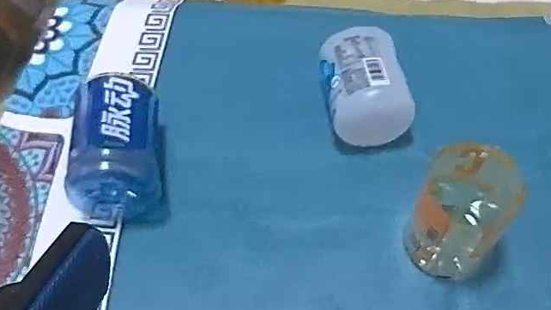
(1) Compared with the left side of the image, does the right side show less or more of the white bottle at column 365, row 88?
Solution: More
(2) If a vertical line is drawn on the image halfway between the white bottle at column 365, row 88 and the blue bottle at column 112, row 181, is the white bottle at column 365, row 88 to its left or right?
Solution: Right
